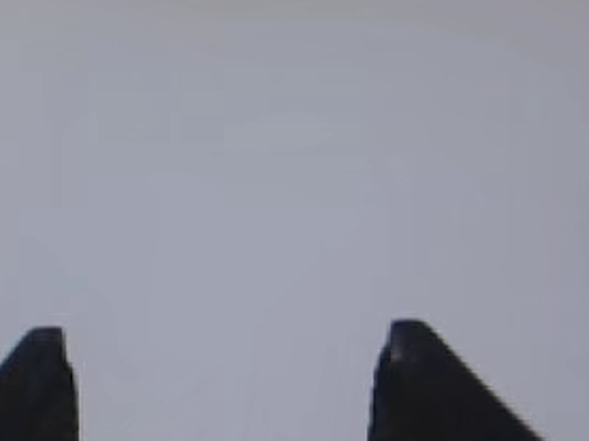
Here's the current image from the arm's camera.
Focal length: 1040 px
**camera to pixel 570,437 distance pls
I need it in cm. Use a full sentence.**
The estimated depth of pixel 570,437 from the camera is 35.0 cm.

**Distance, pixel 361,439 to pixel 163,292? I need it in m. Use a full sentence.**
distance from pixel 361,439 to pixel 163,292 is roughly 0.084 m

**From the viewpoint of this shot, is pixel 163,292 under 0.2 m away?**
no

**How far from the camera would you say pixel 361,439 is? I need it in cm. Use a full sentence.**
From the viewpoint of this photo, pixel 361,439 is 34.6 cm away.

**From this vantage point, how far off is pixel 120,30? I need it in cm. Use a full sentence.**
Pixel 120,30 appears at a camera distance of 43.6 cm.

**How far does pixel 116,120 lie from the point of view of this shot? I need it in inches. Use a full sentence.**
Pixel 116,120 is at a depth of 16.1 in.

